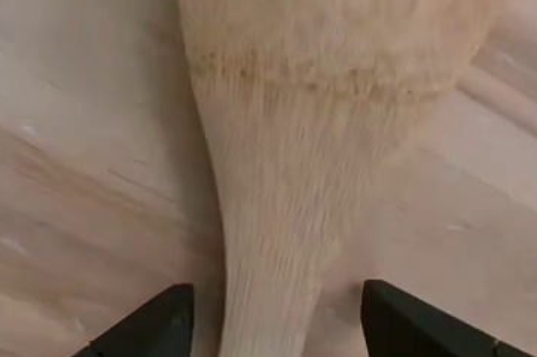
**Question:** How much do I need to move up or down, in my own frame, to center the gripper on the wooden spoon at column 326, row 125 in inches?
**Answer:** up: 1.6 in

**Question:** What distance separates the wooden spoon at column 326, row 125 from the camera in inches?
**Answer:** 3.4 in

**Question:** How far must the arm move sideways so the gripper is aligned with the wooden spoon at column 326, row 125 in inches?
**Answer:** right: 0.2 in

